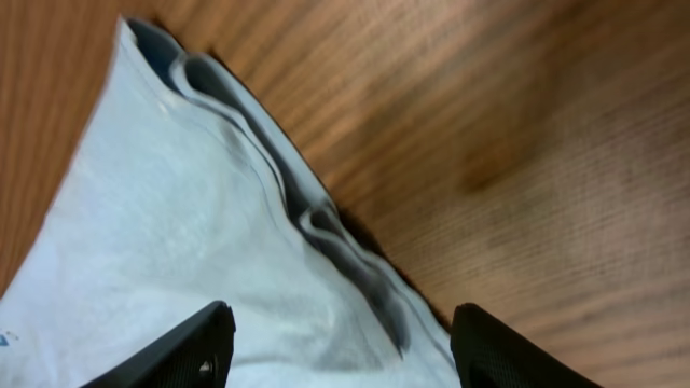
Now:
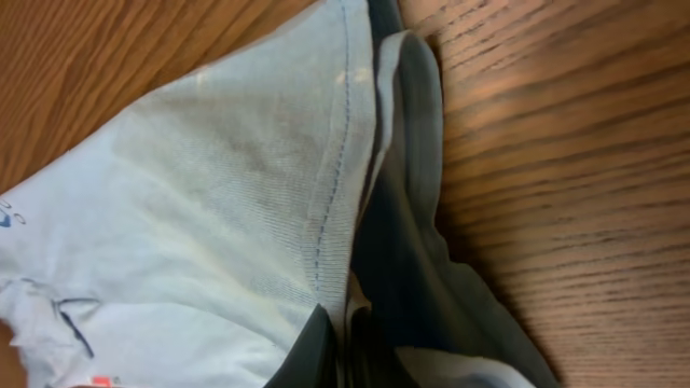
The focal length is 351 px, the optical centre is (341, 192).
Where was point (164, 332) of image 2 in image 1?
[137, 331]
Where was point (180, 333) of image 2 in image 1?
[153, 326]
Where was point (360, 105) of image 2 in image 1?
out of view
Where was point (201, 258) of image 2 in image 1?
[133, 209]
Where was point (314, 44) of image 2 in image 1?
out of view
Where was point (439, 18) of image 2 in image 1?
out of view
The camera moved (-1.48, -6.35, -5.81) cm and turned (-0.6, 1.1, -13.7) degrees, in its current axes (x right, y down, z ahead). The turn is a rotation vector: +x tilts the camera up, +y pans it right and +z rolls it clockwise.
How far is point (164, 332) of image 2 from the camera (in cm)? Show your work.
Same point in image 1: (137, 331)
Lens distortion: small
Corrected for the turn = (137, 331) rotated by (0.6, -1.1, 13.7) degrees = (102, 275)
Shift in x = 102 − 164 = -62 px
Pixels from centre = 102 − 341 = -239 px
Depth = (focal length × move right − pixels from centre × move ahead) ÷ shift = (351 × (-1.48) − (-239) × (-5.81)) ÷ (-62) = (-519.48 − 1388.59) ÷ (-62) = -1908.07 ÷ (-62) = 30.8 cm
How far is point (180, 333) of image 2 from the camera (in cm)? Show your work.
Same point in image 1: (153, 326)
Lens distortion: small
Corrected for the turn = (153, 326) rotated by (0.6, -1.1, 13.7) degrees = (119, 274)
Shift in x = 119 − 180 = -61 px
Pixels from centre = 119 − 341 = -222 px
Depth = (focal length × move right − pixels from centre × move ahead) ÷ shift = (351 × (-1.48) − (-222) × (-5.81)) ÷ (-61) = (-519.48 − 1289.82) ÷ (-61) = -1809.3 ÷ (-61) = 29.7 cm
